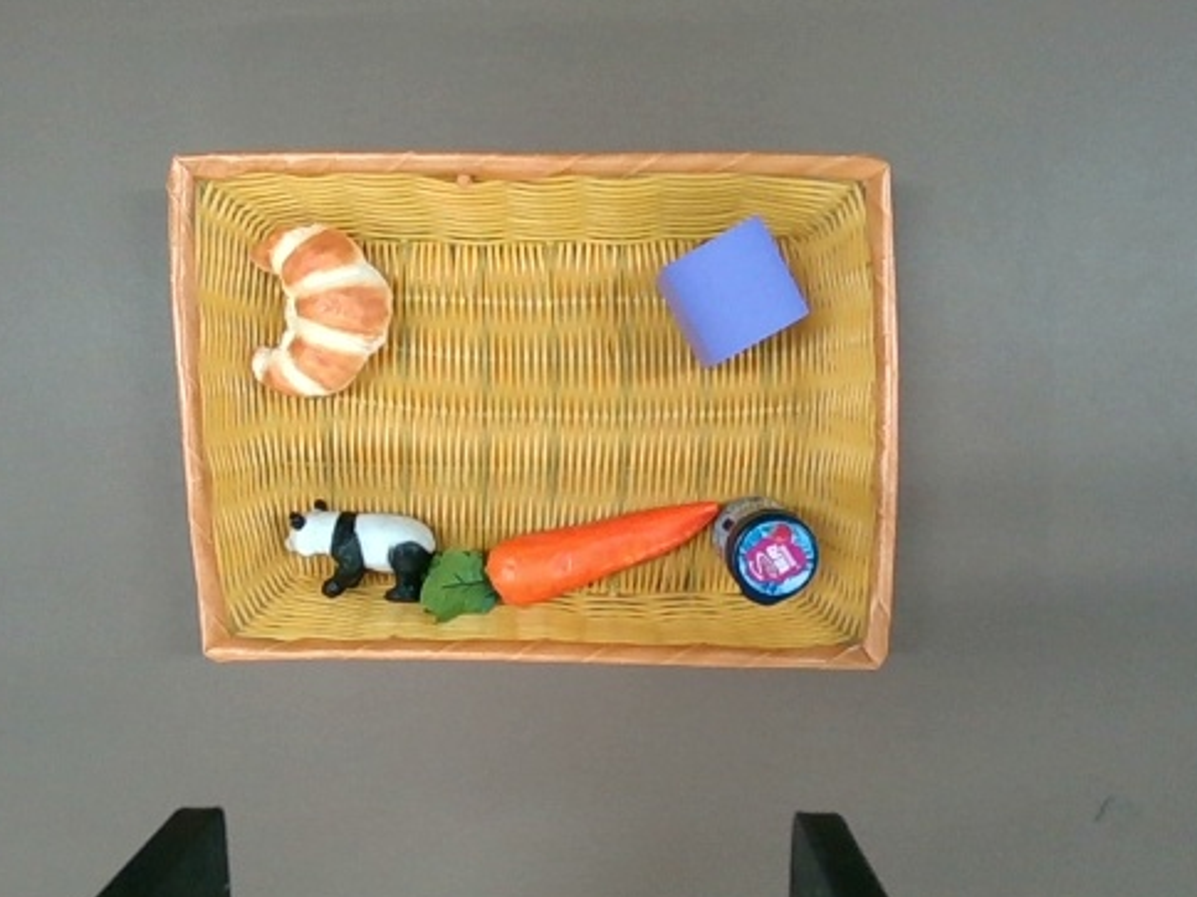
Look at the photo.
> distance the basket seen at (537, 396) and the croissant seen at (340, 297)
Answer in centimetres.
13.1 cm
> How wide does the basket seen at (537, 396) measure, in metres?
0.278 m
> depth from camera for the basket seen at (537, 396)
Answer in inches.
23.2 in
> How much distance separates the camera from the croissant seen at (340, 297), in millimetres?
537 mm
